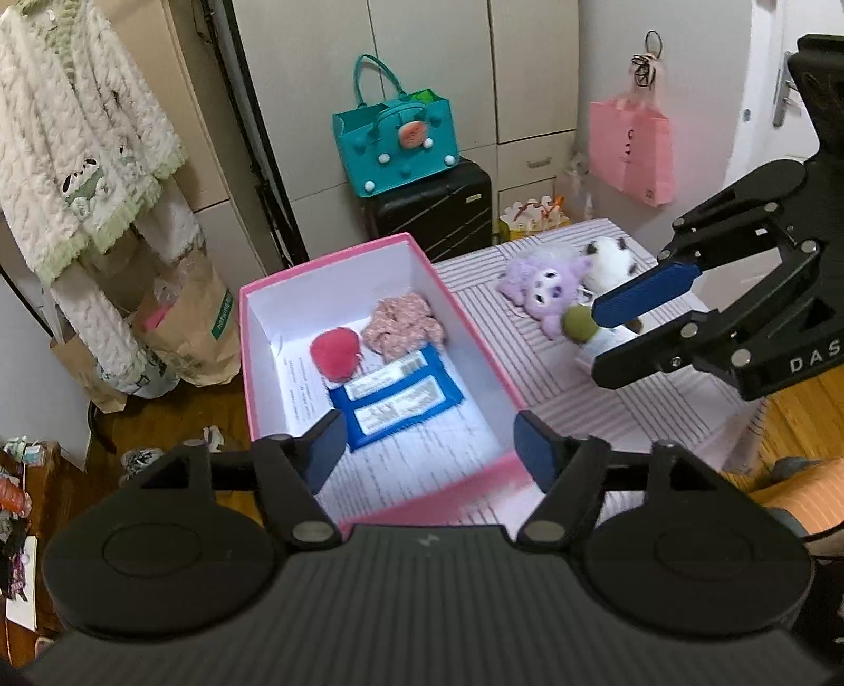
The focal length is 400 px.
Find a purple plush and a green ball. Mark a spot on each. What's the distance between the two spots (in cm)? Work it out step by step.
Purple plush: pixel (543, 284), depth ~ 46.4 cm
Green ball: pixel (578, 325), depth ~ 43.5 cm
Gap in the image plane ~ 6.0 cm
Depth gap = 46.4 - 43.5 = 2.9 cm
Distance = sqrt(gap in the image plane**2 + depth gap**2) = sqrt(6.0**2 + 2.9**2) = 6.7 cm
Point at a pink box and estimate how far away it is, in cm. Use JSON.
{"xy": [432, 470], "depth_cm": 36.0}
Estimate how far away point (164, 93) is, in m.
0.773
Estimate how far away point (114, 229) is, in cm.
62.5
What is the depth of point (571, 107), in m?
1.186
